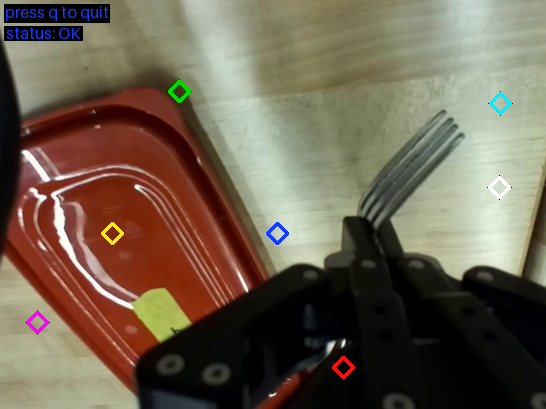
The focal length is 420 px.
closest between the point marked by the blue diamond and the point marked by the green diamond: the point marked by the green diamond
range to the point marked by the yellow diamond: 19.5 cm
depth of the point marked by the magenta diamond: 26.0 cm
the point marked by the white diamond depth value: 19.4 cm
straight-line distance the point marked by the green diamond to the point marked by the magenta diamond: 17.8 cm
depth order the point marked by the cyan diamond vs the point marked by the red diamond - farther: the point marked by the cyan diamond
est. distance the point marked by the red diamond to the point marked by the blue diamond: 12.9 cm
